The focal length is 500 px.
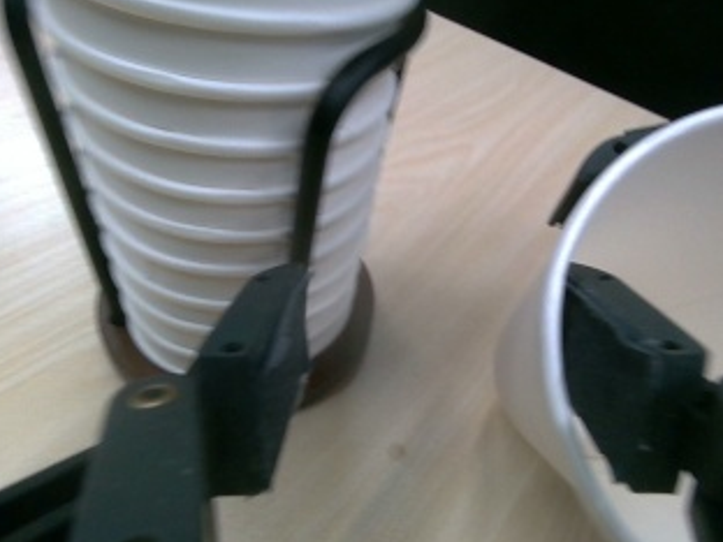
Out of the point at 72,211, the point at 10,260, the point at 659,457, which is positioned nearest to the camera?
the point at 659,457

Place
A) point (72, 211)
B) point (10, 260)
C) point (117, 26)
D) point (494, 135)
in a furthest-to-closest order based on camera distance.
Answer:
point (494, 135)
point (10, 260)
point (72, 211)
point (117, 26)

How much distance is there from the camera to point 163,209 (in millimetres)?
124

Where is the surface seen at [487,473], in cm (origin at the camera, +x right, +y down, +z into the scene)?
(4.5, 7.2, 17.7)

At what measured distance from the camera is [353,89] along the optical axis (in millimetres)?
102

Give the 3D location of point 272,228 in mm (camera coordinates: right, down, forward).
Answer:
(-22, -11, 128)

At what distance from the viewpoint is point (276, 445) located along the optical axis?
3.23 inches

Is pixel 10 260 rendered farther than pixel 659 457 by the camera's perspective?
Yes

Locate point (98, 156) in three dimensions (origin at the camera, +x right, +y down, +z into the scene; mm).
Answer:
(-62, -27, 120)

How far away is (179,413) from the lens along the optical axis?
2.56 inches

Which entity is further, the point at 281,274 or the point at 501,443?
the point at 501,443

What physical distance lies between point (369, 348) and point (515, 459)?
70 millimetres

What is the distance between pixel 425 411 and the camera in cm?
19.1

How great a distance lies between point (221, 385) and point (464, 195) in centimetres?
24.0

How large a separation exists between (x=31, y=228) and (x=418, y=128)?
227mm

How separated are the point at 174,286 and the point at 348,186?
5.6cm

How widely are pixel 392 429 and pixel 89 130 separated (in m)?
0.134

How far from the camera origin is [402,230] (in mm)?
261

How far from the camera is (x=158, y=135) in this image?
0.107 meters

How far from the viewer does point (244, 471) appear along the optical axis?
0.075 metres

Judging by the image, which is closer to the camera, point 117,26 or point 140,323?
point 117,26

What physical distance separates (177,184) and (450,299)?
14.7 centimetres

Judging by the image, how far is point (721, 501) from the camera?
0.062 m
